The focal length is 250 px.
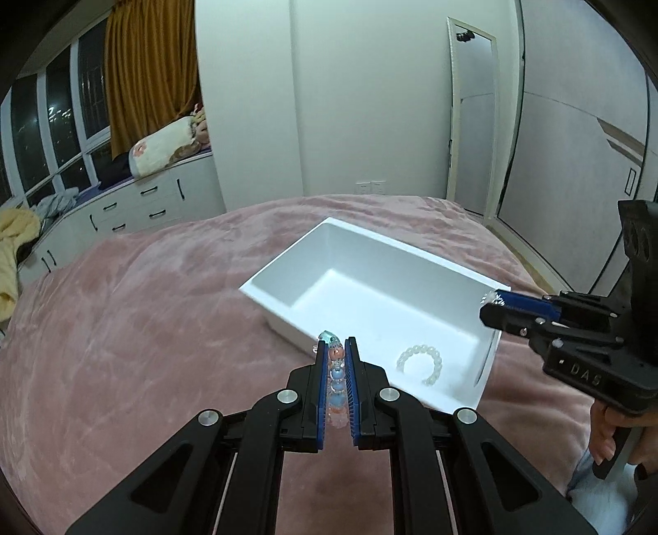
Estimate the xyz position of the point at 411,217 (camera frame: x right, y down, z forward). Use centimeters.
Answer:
(17.7, -14.6, 52.5)

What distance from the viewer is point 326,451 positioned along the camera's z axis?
235 millimetres

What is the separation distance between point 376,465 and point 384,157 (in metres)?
1.294

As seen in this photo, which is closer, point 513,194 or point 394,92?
point 394,92

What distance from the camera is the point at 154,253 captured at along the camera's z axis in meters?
0.507

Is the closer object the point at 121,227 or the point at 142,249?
the point at 142,249

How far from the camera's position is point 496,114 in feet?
3.303

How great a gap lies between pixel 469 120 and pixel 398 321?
164.1 cm

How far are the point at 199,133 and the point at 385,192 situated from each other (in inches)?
43.46

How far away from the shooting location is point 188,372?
30.1 centimetres

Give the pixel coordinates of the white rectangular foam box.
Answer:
(284,305)

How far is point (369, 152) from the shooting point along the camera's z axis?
1.135 meters

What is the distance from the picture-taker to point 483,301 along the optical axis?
165mm

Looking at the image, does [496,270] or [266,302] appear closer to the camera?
[266,302]

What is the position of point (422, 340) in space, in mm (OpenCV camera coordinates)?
(128, 79, 333)

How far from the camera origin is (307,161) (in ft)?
3.619

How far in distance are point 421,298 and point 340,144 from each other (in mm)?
1003

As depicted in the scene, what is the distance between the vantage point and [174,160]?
3.586 ft
